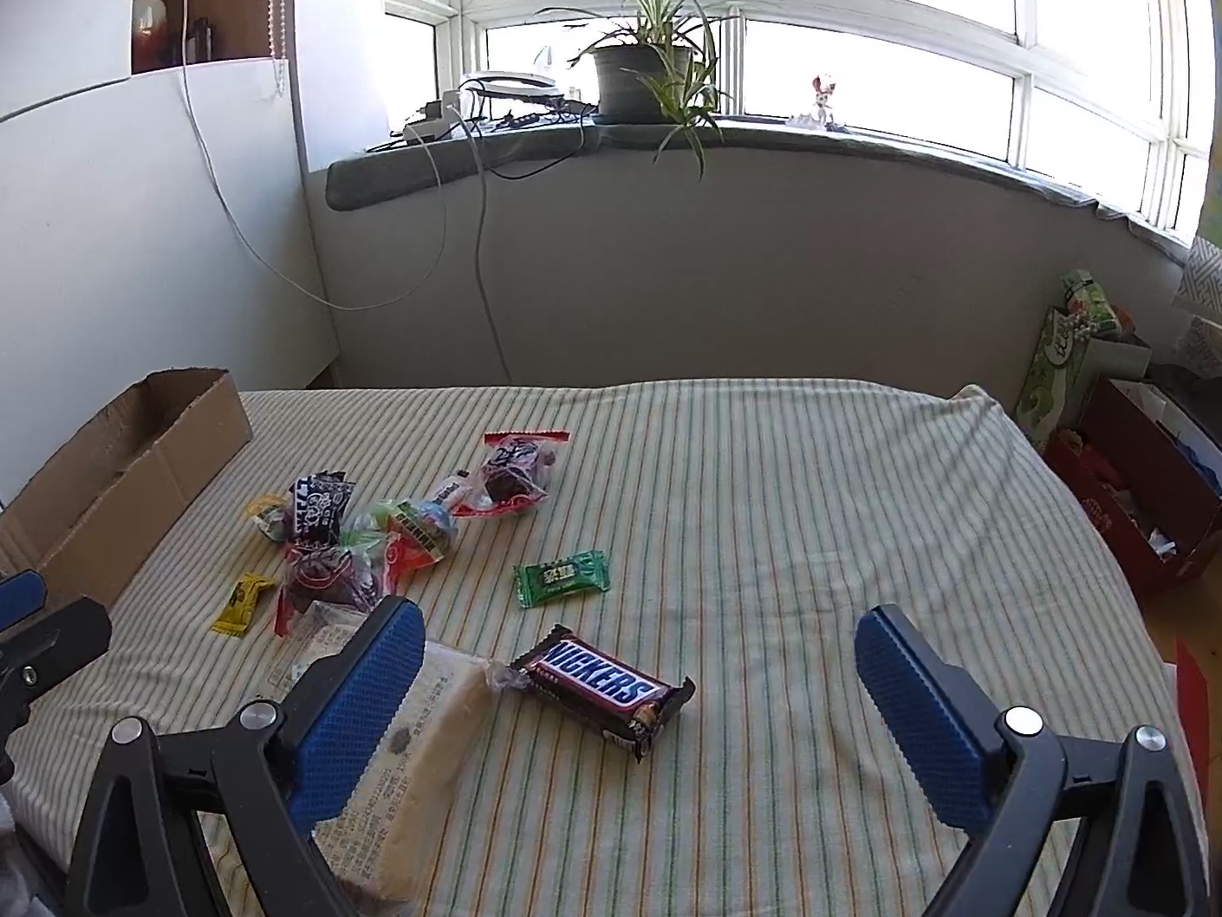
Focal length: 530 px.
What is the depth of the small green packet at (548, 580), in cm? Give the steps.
True size: about 4.7 cm
Endpoints: (516, 588), (607, 568)
Size in pixels = sqrt((607 - 516)^2 + (588 - 568)^2) = 93 px
Depth = focal length * true size / size in pixels = 530 * 4.7 / 93 = 26.8 cm
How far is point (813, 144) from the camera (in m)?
0.580
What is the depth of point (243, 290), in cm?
55.1
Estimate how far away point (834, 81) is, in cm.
106.7
